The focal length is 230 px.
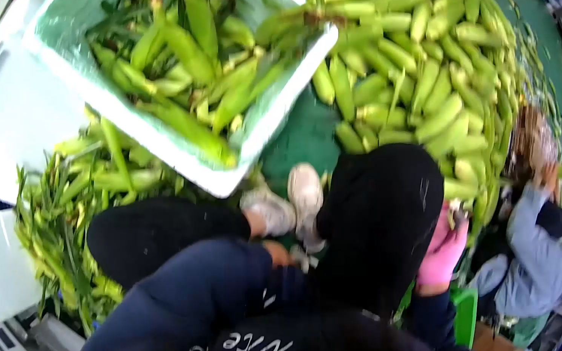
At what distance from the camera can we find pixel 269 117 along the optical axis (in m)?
0.43

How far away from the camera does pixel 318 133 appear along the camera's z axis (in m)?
0.72

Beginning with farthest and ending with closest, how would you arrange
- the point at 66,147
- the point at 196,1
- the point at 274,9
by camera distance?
the point at 66,147 > the point at 274,9 > the point at 196,1

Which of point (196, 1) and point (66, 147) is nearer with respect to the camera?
point (196, 1)

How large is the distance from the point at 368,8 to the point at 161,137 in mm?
709

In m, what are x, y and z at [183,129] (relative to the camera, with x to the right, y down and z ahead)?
(-0.197, -0.092, 0.435)

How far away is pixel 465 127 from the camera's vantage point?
0.51 meters

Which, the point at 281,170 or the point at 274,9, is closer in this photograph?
the point at 274,9

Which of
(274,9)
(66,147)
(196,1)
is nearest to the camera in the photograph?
(196,1)

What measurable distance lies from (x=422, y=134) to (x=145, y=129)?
659 millimetres

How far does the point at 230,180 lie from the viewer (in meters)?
0.43

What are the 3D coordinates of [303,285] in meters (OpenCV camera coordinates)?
(0.043, 0.194, 0.377)

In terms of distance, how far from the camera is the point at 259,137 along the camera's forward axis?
42.8 centimetres

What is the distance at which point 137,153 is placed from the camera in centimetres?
55.8

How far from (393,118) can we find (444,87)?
7.72 inches

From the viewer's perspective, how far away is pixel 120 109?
0.31 metres

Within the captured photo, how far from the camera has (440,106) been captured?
52.6 cm

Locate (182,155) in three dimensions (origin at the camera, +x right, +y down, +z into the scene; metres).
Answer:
(-0.170, -0.034, 0.376)

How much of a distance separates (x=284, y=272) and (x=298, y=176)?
0.30 m

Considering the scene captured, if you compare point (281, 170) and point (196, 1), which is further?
point (281, 170)

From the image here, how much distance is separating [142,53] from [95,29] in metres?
0.18

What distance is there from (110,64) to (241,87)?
1.096 feet

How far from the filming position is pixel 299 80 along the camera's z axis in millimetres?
434
